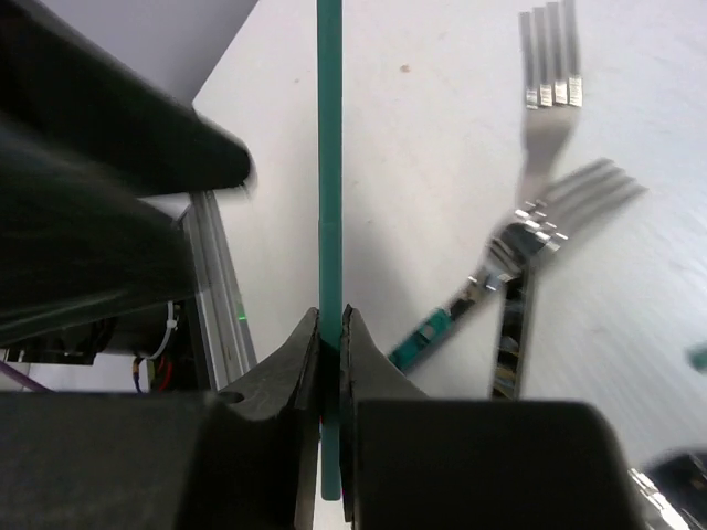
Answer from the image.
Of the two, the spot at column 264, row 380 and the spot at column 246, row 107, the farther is the spot at column 246, row 107.
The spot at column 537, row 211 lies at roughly one hundred ninety-nine millimetres from the camera.
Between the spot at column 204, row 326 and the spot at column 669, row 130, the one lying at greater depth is the spot at column 204, row 326.
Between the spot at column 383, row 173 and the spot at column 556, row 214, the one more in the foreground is the spot at column 556, row 214.
